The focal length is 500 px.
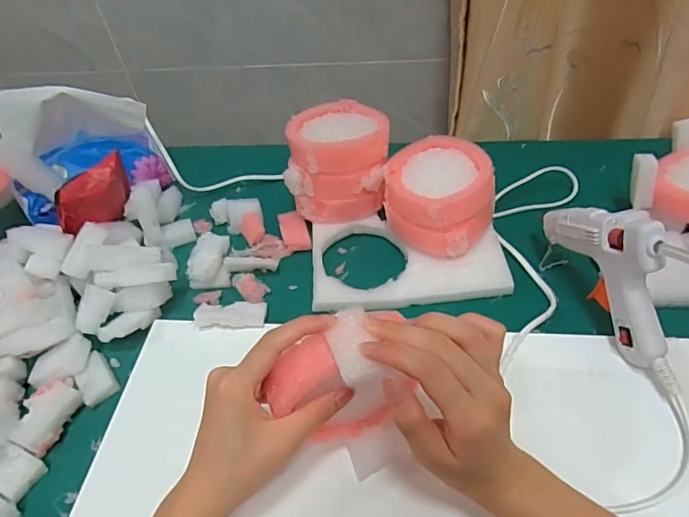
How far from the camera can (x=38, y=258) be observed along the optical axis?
1.507 ft

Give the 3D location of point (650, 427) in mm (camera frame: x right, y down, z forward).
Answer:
(216, 120, 350)

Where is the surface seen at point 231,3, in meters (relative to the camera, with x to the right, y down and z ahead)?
(-0.149, -0.339, 0.659)

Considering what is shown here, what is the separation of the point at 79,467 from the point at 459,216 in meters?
0.357

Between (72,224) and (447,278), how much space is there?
1.180 ft

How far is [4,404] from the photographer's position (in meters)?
0.387

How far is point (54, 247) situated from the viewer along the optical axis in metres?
0.473

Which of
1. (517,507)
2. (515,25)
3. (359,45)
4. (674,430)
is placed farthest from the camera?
(359,45)

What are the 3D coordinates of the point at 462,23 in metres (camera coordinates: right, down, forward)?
(0.124, -0.248, 0.524)

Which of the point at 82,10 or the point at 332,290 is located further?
the point at 82,10

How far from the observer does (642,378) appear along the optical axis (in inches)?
14.63

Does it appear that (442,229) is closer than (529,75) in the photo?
Yes

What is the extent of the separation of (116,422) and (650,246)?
0.412 m

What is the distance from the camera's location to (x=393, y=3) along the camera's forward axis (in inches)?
24.66

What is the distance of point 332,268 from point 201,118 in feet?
1.401

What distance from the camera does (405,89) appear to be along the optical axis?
2.296ft

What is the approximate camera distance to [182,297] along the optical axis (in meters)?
0.476

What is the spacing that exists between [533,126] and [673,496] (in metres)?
0.431

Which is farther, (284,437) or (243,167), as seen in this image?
(243,167)

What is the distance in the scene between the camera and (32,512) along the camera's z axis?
1.144ft

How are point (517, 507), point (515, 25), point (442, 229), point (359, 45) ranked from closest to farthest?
1. point (517, 507)
2. point (442, 229)
3. point (515, 25)
4. point (359, 45)

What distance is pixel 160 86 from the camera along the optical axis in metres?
0.746

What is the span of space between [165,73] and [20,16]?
7.90 inches
